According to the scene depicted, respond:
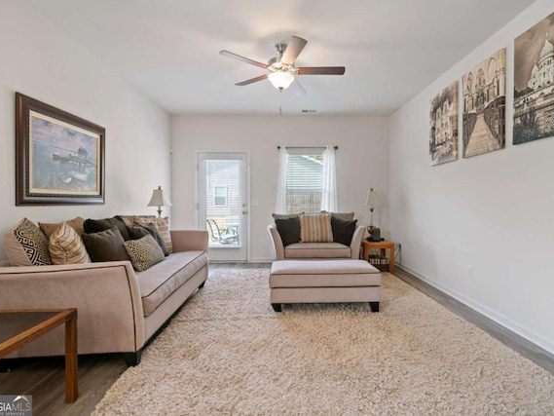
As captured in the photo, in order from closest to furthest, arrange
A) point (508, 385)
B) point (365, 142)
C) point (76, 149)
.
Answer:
1. point (508, 385)
2. point (76, 149)
3. point (365, 142)

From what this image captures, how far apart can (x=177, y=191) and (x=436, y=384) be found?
4792 millimetres

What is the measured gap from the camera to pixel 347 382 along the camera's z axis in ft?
5.79

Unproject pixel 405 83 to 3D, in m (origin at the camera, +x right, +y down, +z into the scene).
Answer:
(1.71, -1.65, 3.86)

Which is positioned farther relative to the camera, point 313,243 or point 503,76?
point 313,243

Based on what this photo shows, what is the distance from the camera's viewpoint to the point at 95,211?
3260 millimetres

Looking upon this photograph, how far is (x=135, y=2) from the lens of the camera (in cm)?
232

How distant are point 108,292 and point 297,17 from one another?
255cm

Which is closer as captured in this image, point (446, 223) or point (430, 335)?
point (430, 335)

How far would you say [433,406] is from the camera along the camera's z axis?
1544 mm

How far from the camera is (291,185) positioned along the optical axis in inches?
211

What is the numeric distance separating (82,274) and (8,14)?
79.7 inches

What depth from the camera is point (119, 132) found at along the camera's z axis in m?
3.70

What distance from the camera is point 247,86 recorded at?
3.94 meters

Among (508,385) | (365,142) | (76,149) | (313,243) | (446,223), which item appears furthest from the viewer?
(365,142)

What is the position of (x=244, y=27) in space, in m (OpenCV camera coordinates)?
(-0.29, -1.62, 2.64)

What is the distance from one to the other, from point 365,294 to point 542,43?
245 centimetres

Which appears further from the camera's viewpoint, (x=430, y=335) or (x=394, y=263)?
(x=394, y=263)

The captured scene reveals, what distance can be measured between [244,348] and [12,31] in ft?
9.63

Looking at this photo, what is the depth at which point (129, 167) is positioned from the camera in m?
3.95

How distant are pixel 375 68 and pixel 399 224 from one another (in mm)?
2559

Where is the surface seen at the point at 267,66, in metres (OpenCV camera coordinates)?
(-0.09, -1.34, 2.78)

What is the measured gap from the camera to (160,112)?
493 cm
